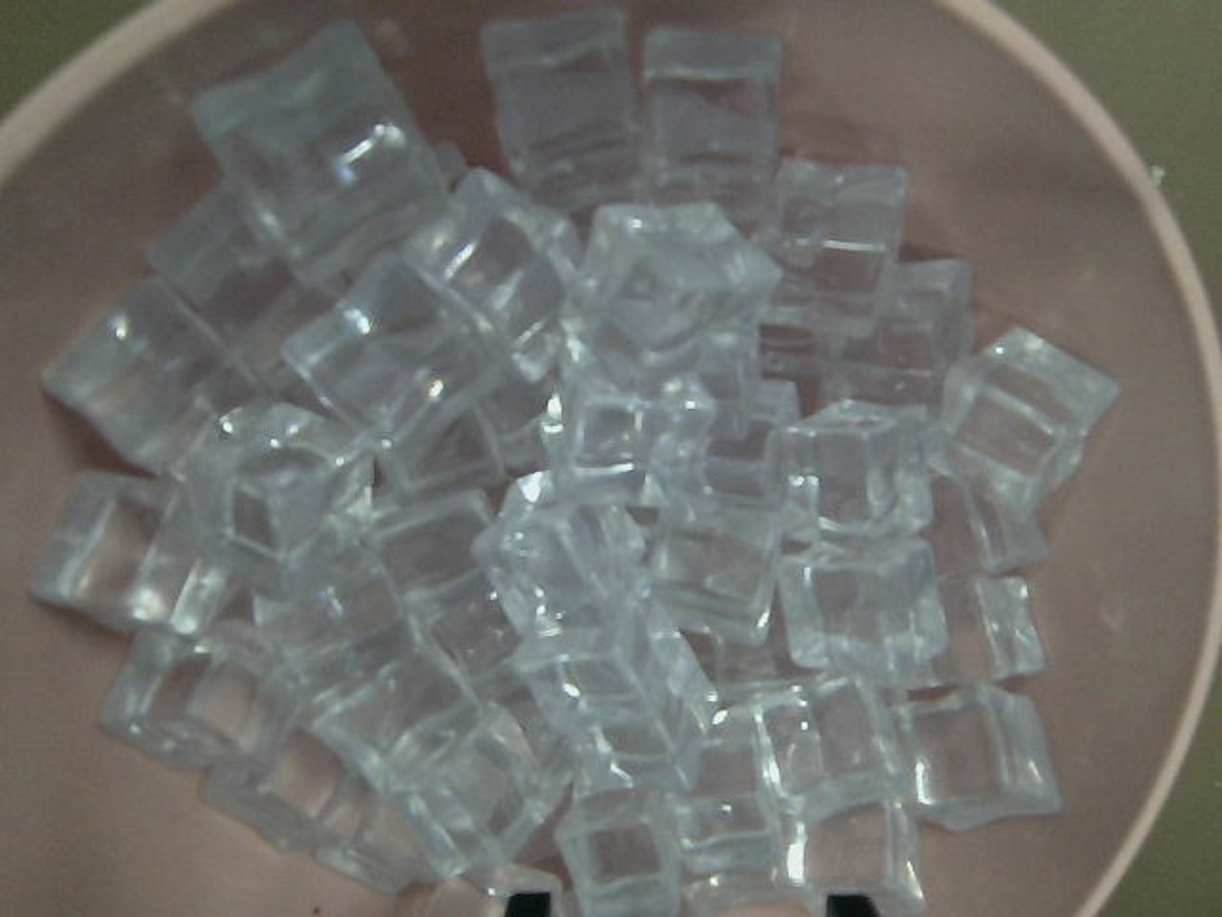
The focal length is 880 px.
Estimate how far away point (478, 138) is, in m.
0.135
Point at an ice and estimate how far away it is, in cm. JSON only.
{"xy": [316, 138], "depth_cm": 11.6}
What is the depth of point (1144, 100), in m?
0.230
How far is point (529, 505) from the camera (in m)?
0.154
